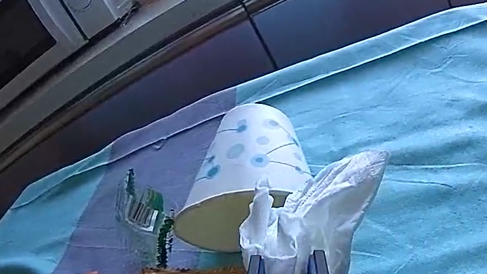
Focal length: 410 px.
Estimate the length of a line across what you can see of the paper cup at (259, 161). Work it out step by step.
Actual span: about 9.4 cm
Endpoints: (216, 250), (283, 113)
Apparent span = sqrt((283 - 216)^2 + (250 - 113)^2) = 153 px
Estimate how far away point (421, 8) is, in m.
0.650
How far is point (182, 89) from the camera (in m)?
0.674
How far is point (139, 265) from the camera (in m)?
0.273
